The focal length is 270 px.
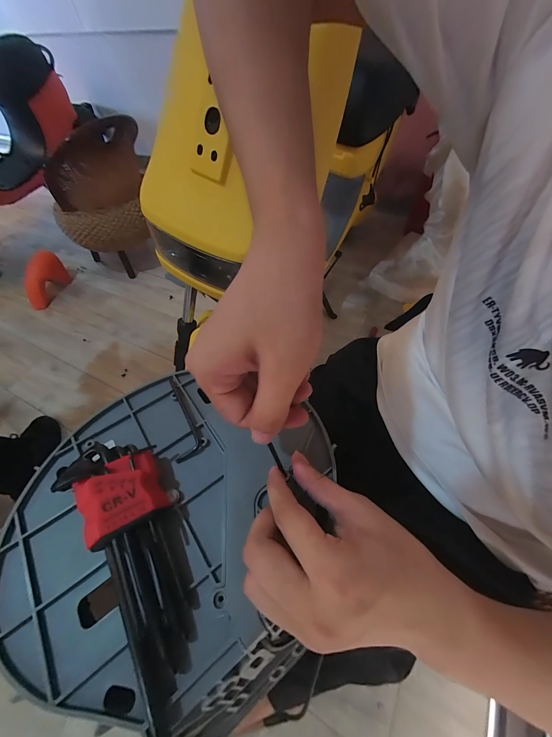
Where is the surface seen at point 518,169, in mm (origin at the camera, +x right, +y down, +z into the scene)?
(143, -118, 161)

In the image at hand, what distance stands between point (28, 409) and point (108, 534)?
1.186 meters

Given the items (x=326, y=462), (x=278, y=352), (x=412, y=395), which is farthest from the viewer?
(x=412, y=395)

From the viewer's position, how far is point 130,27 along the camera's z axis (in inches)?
55.54

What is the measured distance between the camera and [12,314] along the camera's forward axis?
130.4 cm

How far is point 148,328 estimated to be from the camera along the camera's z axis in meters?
1.214

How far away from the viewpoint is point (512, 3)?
14.9cm

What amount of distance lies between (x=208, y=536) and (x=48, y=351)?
4.484 feet

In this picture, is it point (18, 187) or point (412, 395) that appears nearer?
point (412, 395)

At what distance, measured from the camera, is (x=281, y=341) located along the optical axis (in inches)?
5.22

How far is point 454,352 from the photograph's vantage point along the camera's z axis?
0.245 metres

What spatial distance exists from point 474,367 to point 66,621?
1.173ft

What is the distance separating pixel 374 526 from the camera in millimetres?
176

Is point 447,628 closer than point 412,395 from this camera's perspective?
Yes

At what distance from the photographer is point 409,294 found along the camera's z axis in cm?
107.8

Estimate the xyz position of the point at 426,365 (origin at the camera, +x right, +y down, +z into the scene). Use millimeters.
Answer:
(185, -4, 335)

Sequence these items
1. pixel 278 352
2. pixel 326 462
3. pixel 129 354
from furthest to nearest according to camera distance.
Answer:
pixel 129 354 → pixel 326 462 → pixel 278 352

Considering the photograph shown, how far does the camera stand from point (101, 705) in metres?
0.156

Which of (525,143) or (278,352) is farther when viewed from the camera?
(525,143)

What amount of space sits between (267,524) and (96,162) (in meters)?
1.375

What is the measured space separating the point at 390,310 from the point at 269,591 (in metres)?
1.197

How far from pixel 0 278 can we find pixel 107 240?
74.2 cm

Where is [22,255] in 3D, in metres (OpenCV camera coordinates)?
(-1.389, -0.616, 1.488)
